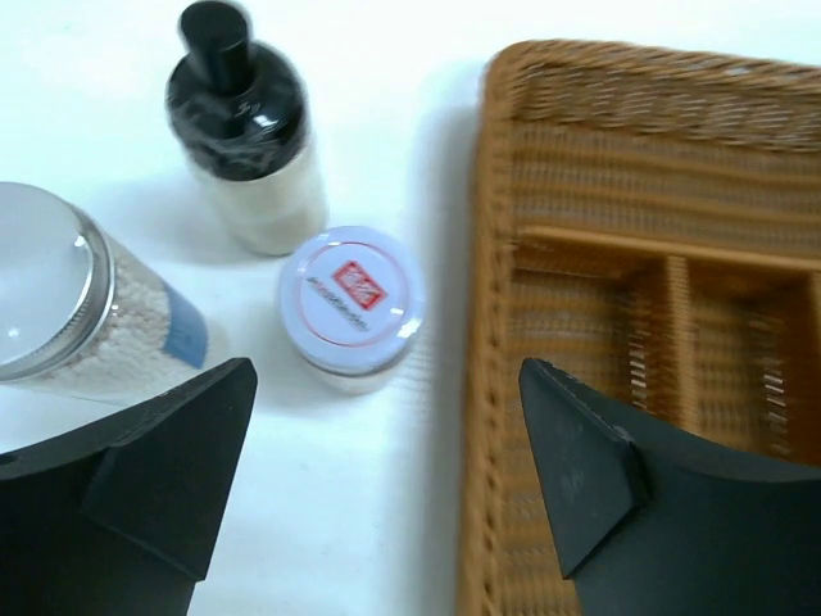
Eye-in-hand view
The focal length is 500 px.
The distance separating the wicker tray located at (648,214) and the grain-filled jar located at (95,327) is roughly 12 in.
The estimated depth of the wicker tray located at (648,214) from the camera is 13 in.
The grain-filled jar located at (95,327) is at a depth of 6 in.
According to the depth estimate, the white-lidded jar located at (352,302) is 8 in from the camera.
